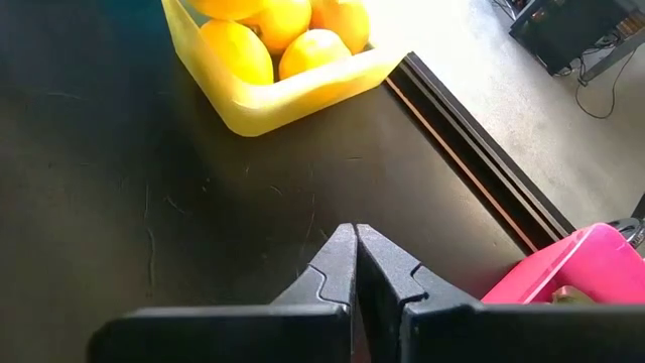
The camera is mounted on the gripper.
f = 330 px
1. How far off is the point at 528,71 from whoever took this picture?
210.6cm
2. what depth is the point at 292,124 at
27.6cm
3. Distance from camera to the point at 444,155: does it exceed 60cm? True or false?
false
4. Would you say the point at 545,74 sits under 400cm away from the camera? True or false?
true
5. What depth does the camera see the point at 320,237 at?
24.0cm
